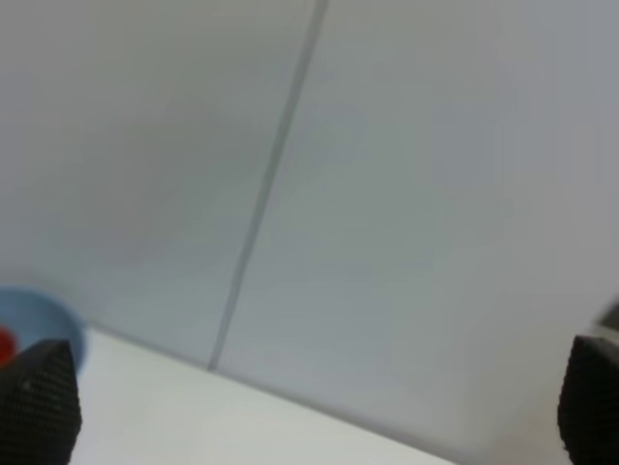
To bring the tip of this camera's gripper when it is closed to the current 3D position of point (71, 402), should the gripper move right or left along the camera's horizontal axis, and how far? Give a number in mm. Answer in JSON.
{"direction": "left", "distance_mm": 51}

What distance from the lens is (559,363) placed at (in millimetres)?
674

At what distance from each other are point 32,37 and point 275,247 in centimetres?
32.1

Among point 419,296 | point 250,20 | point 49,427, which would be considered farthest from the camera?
point 419,296

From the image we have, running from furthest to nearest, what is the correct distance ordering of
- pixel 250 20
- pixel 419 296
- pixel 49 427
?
pixel 419 296
pixel 250 20
pixel 49 427

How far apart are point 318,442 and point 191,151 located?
41.9 centimetres

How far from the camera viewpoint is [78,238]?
714mm

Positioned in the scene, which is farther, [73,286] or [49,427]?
[73,286]

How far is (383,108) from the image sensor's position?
1.756 ft

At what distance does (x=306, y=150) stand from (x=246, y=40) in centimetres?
11.7

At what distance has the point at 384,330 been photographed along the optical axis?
2.288ft

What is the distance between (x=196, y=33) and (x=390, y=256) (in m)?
0.297

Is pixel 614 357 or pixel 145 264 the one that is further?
pixel 145 264

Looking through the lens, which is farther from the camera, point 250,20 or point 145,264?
point 145,264

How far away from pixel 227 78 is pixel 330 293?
26.9 cm

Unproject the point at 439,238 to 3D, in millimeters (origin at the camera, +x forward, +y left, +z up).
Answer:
(606, -138, -3)

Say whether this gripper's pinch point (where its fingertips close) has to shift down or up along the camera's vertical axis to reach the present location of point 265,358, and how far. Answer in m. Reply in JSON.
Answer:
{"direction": "down", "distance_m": 0.131}

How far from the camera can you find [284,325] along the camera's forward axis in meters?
0.726

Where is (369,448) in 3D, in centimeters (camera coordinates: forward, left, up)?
(79.2, -8.5, -28.6)

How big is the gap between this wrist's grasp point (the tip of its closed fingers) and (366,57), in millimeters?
437

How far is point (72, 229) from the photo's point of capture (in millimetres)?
707

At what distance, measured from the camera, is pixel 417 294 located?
0.656m

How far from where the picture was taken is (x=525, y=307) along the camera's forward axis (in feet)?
2.090

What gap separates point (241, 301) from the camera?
0.716 m

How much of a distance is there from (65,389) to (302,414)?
28.33 inches

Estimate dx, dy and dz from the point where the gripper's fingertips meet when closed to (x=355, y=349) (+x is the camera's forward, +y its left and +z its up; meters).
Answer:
(0.607, -0.056, -0.110)

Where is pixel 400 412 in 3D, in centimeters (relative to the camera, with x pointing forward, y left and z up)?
(78.2, -12.5, -23.5)
